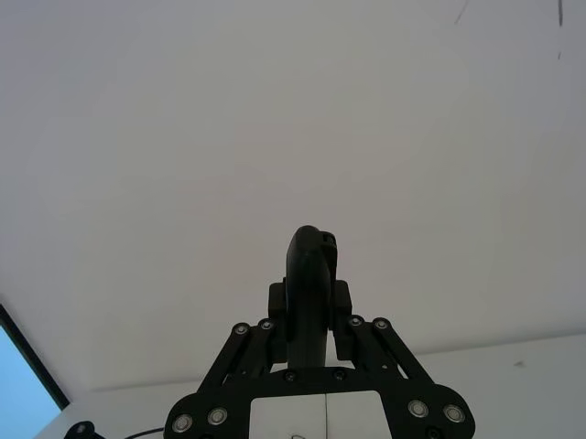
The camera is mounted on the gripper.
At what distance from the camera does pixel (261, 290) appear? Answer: 482mm
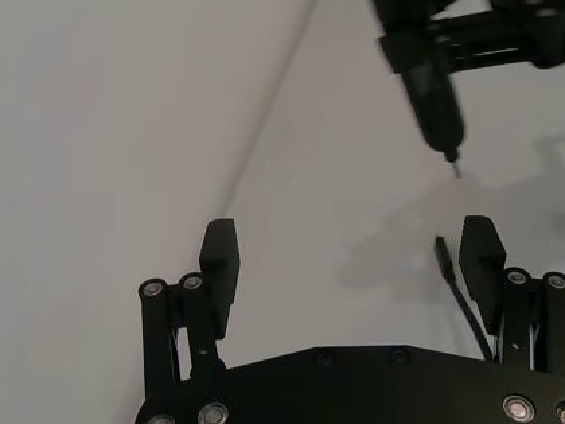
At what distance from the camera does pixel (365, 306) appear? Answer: 328mm
